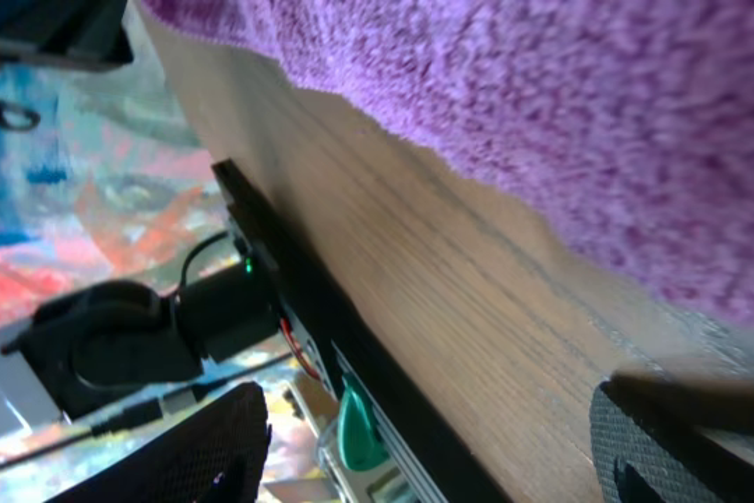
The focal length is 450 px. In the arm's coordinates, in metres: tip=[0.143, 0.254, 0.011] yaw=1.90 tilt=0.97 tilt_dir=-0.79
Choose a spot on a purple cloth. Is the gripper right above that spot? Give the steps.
Purple cloth: at (669, 118)
Spot straight below the gripper: (532, 339)
Error right in the image ≈ 0.012 m
Error up in the image ≈ 0.065 m
Image right, in the arm's axes = (cos(yaw), sin(yaw)) = (cos(1.90), sin(1.90)) = (-0.323, 0.946)
Image up, in the arm's axes = (-sin(yaw), cos(yaw)) = (-0.946, -0.323)
Move = error right × image right + error up × image up = 0.012 × (-0.323, 0.946) + 0.065 × (-0.946, -0.323) = (-0.065, -0.010) m
New position = tip + move = (0.143, 0.254) + (-0.065, -0.010) = (0.078, 0.244) m
Length of the move = √((-0.065)² + (-0.010)²) = 0.066 m
Lined up (within 0.02 m)? 0.066 ≥ 0.02, so no
